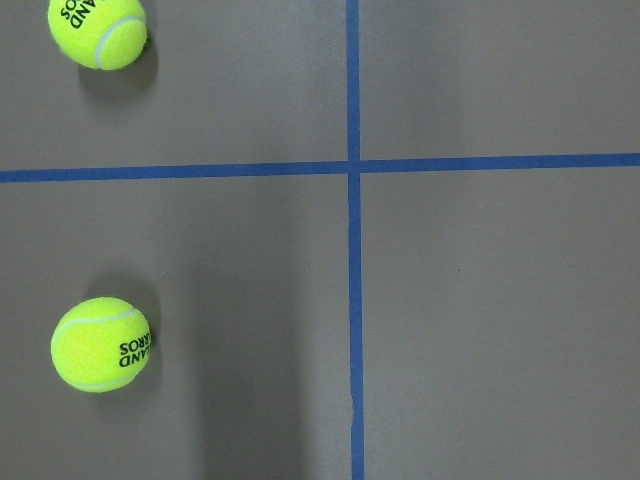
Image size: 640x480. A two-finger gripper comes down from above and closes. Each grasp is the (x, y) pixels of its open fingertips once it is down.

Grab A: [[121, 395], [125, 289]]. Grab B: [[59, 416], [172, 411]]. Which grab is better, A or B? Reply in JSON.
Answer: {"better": "A", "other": "misses"}

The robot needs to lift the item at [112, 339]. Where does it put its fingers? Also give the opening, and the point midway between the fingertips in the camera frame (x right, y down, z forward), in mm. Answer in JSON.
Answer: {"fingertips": [[88, 285], [128, 398]], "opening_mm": 90, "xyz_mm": [-159, 78, 346]}

